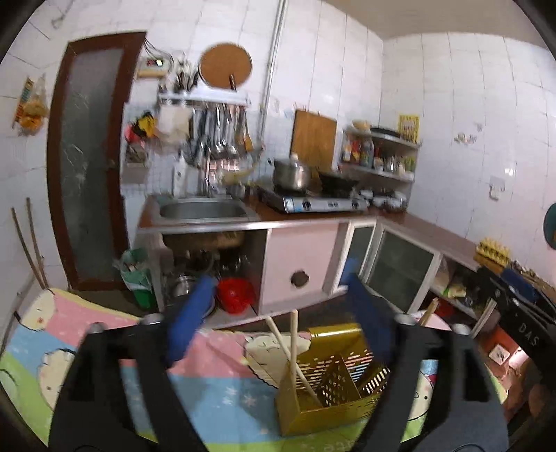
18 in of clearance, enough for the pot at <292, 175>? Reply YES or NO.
YES

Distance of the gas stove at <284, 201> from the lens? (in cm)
112.6 cm

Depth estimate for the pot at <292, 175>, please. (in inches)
48.2 in

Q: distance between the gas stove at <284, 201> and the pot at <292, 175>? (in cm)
19.8 cm

